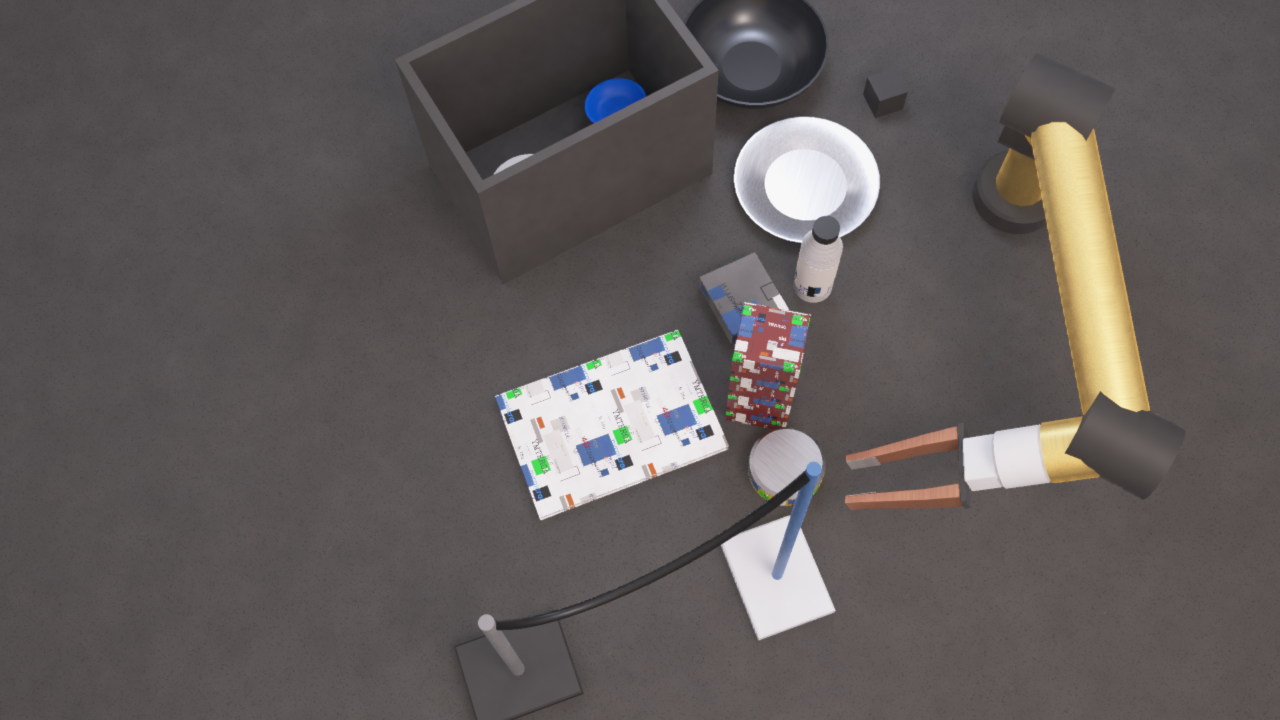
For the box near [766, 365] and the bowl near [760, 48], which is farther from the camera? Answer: bowl
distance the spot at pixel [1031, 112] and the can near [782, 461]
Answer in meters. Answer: 0.45
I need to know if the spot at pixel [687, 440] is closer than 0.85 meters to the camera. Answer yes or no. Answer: no
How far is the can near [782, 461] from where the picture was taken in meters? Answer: 1.42
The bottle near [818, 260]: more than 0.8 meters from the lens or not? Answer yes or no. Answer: yes
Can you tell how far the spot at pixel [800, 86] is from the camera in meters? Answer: 1.62
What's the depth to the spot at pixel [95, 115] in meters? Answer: 1.65
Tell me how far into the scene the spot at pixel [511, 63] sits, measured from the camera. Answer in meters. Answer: 1.51
